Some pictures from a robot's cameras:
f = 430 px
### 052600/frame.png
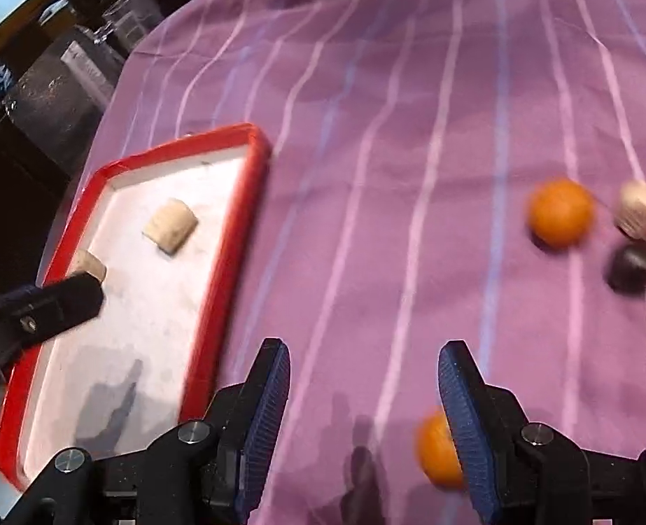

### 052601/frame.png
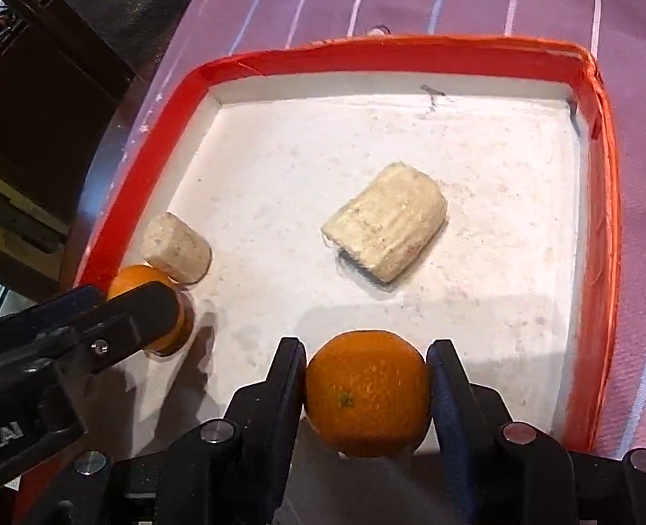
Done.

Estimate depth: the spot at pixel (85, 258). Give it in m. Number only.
0.185

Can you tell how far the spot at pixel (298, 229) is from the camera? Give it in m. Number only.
0.174

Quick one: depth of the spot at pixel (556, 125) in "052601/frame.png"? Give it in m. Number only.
0.144

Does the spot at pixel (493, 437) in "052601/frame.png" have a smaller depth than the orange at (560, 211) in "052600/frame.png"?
yep

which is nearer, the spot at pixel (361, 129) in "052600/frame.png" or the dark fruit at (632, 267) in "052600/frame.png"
dark fruit at (632, 267) in "052600/frame.png"

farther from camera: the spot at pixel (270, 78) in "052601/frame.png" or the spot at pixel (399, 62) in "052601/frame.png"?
spot at pixel (270, 78) in "052601/frame.png"

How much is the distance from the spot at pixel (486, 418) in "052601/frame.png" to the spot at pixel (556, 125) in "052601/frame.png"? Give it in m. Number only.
0.121

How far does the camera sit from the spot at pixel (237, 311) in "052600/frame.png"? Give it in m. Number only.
0.255

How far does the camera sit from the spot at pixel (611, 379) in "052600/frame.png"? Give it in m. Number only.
0.153

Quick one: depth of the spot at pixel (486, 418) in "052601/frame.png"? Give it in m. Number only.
0.082

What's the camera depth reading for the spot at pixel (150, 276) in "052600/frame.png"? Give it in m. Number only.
0.307

